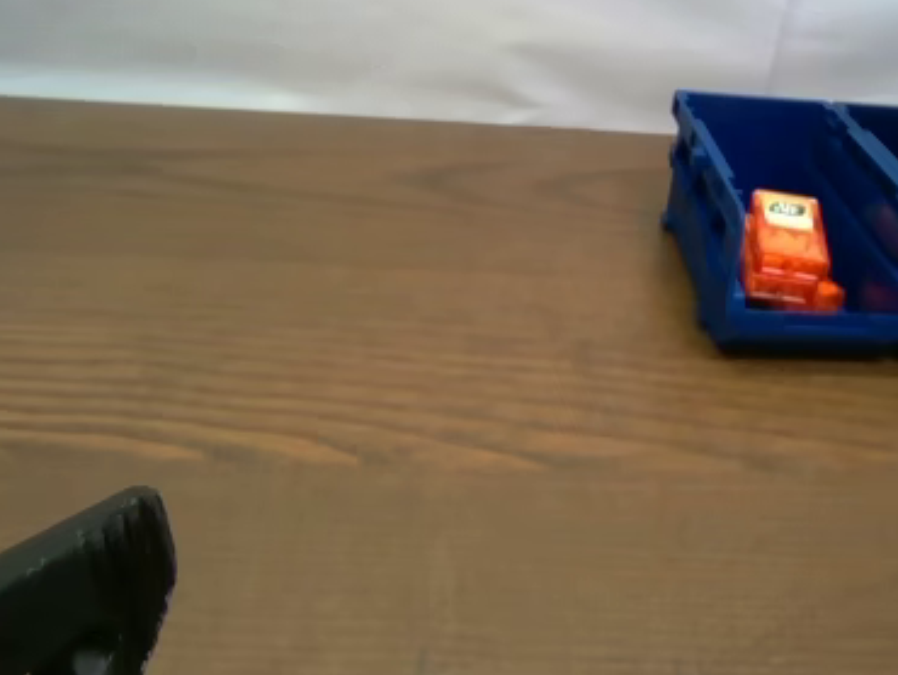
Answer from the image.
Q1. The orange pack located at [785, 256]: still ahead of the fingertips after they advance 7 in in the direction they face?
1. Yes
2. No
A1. 1.

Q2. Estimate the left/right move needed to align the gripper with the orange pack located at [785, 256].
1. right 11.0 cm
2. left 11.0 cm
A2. 1.

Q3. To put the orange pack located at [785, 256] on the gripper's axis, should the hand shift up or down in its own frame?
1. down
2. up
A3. 1.

